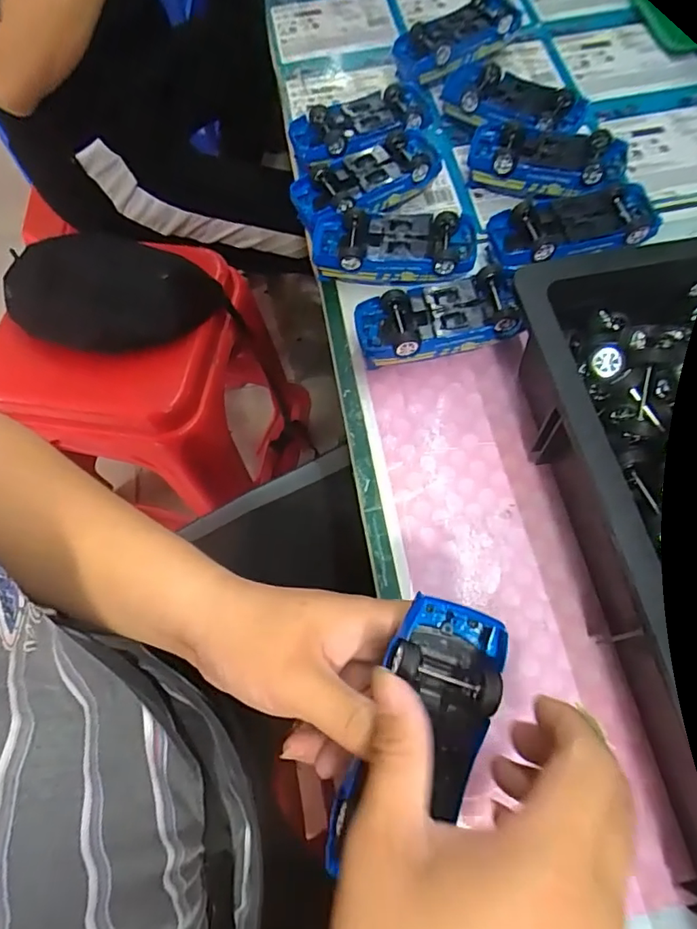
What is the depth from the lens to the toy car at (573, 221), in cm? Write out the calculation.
Opposite edges: (488, 244), (657, 211)
Real size parallel to the image plane ≈ 14.4 cm
Size in pixels = √((657 - 488)² + (244 - 211)²) = 172 px
Focal length ≈ 540 px
Distance = focal length × real size / size in pixels = 540 × 14.4 / 172 = 45.2 cm
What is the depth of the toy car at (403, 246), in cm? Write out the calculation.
Opposite edges: (310, 244), (476, 248)
Real size parallel to the image plane ≈ 13.6 cm
Size in pixels = √((476 - 310)² + (248 - 244)²) = 166 px
Distance = focal length × real size / size in pixels = 540 × 13.6 / 166 = 44.2 cm
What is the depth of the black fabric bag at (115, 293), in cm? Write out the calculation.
Opposite edges: (3, 293), (225, 293)
Real size parallel to the image plane ≈ 27.8 cm
Size in pixels = 225 - 3 = 222 px
Distance = focal length × real size / size in pixels = 540 × 27.8 / 222 = 67.6 cm
